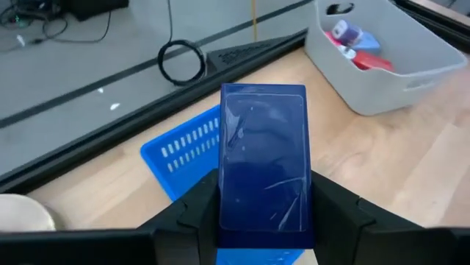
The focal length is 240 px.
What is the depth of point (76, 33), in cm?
185.5
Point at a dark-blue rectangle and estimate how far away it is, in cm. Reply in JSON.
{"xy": [265, 182], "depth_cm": 8.6}
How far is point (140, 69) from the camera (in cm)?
167.1
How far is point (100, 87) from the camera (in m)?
1.55
